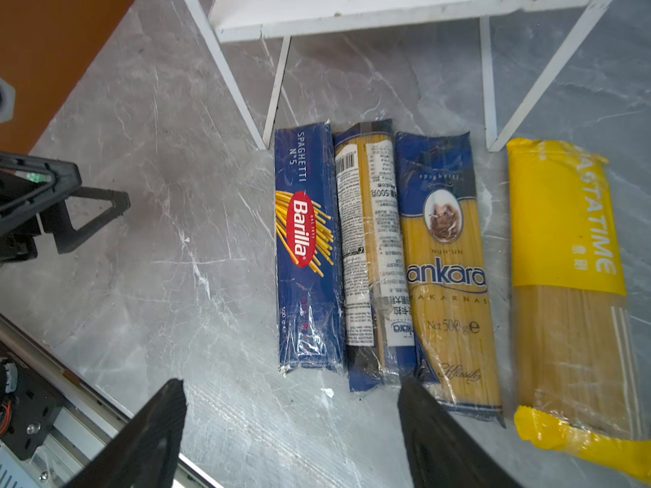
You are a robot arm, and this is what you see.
Estimate how far from the lens the portrait at column 444, row 216 is. I need it in centimetres. No need to be exact. -> 29 cm
Depth to the surface at column 254, row 199, please. I need it in centimetres. No need to be exact. -> 36 cm
Work out how far the surface at column 598, row 95 is from the camera's viewpoint. I need it in centimetres. No need to be exact. -> 35 cm
